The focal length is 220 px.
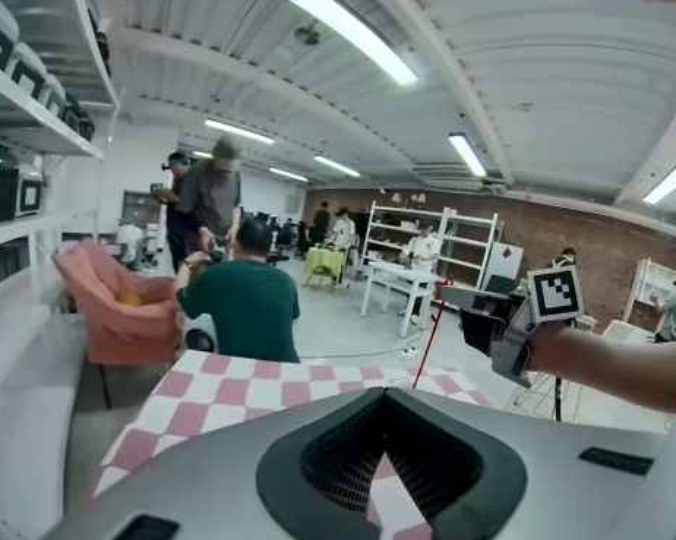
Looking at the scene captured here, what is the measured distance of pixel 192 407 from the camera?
1.210 feet

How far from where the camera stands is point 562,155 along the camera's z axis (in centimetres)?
186.5

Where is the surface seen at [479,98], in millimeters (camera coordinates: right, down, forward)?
(1404, -1868, 1705)

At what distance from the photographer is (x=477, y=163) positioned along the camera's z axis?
8.191ft

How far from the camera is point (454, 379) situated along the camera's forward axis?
1.864ft

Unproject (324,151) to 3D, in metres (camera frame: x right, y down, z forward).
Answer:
(-0.396, -2.793, 4.944)

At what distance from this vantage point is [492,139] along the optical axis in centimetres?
213.0

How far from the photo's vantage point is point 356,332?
256.3cm

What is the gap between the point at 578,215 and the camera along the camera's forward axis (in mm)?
2342

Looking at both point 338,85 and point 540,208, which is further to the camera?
point 540,208

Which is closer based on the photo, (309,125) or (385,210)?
(309,125)

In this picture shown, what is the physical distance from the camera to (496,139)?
222.3 cm

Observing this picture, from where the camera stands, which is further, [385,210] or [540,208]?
[385,210]

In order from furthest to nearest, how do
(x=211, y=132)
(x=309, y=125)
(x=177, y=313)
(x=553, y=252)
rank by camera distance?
(x=211, y=132) → (x=309, y=125) → (x=553, y=252) → (x=177, y=313)

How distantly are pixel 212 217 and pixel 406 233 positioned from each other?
13.154 ft

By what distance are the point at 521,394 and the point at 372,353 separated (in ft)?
5.252

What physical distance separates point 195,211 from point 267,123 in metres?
3.503

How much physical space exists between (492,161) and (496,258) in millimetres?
1644

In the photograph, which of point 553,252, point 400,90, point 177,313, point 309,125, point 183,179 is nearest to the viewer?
point 177,313

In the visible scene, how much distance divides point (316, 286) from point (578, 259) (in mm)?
4699

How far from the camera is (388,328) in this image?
276.8cm

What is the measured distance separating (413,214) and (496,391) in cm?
375.3

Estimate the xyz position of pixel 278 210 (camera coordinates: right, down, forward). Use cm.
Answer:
(-164.5, -163.6, 602.8)
